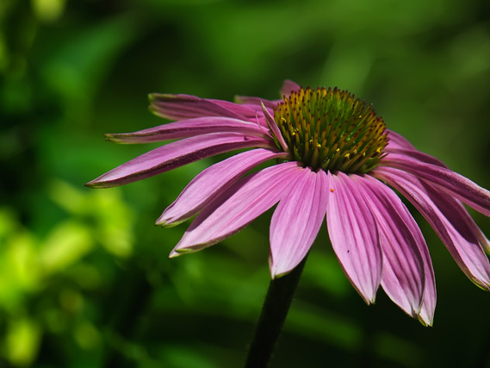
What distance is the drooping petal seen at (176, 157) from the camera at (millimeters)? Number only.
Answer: 182
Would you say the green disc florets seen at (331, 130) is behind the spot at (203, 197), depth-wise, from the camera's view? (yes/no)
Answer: Yes
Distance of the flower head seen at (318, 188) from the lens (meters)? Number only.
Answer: 0.186
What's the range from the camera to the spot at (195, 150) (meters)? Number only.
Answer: 0.185
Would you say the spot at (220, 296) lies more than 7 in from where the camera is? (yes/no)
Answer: Yes
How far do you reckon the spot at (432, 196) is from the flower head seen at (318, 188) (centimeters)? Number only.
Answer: 3.1
